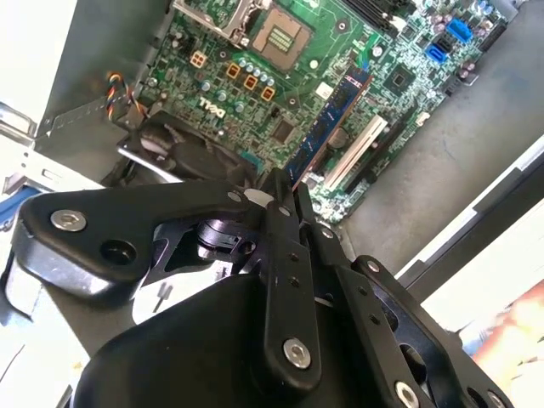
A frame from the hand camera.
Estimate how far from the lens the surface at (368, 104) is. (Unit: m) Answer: The surface at (368, 104) sits about 0.317m away.
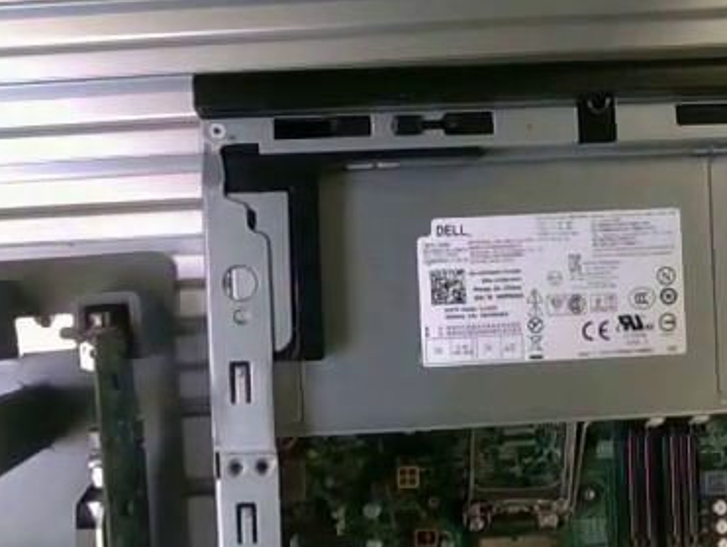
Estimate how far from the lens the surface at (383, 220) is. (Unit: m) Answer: The surface at (383, 220) sits about 0.225m away.
